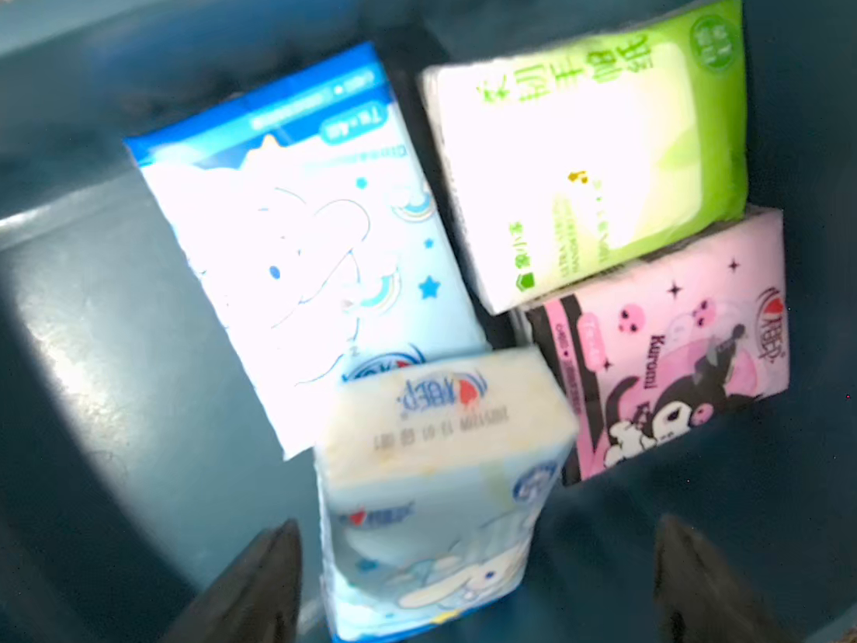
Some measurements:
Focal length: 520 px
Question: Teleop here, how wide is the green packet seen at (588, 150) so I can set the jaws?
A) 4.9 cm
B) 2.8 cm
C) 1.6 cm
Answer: A) 4.9 cm

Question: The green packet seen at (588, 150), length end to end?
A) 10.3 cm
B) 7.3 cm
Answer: B) 7.3 cm

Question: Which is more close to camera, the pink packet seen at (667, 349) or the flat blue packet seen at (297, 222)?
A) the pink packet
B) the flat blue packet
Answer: B) the flat blue packet

